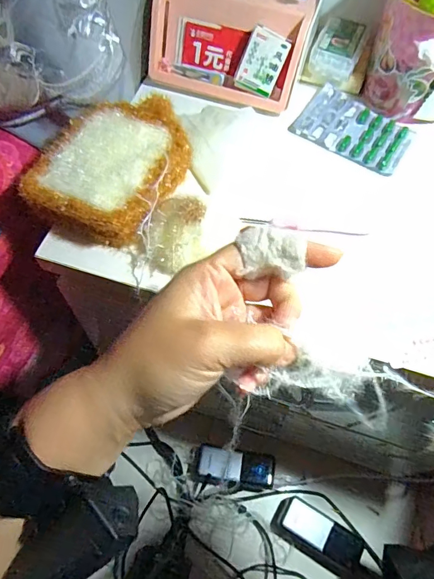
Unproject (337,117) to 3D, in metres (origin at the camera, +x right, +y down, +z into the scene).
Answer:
(0.137, -0.194, 0.474)

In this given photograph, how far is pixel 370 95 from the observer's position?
483 millimetres

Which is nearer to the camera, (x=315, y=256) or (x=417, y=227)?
(x=315, y=256)

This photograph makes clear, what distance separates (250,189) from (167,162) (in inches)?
3.75

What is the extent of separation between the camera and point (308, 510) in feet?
2.23

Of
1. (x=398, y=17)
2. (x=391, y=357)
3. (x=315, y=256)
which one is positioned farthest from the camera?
(x=398, y=17)

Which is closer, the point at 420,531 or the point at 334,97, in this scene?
the point at 334,97

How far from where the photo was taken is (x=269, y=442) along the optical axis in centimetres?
74.6

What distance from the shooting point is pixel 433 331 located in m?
0.35

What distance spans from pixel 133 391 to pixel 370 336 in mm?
219

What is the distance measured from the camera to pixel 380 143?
0.46 meters

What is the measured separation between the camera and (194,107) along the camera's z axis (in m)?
0.48

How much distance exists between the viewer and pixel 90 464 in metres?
0.23

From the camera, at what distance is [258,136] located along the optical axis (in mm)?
447

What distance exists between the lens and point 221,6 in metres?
0.44

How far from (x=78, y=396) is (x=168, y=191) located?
22.9cm

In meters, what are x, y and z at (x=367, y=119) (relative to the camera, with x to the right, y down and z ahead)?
(0.171, -0.194, 0.477)

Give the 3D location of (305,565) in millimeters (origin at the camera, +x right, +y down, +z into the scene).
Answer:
(144, 452, 684)

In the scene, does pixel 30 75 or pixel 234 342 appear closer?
pixel 234 342

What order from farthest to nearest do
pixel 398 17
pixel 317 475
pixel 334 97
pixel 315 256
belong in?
pixel 317 475 → pixel 334 97 → pixel 398 17 → pixel 315 256

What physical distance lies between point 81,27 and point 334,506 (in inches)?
30.11

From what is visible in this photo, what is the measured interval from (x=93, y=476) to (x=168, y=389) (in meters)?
0.08

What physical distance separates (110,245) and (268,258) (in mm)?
189
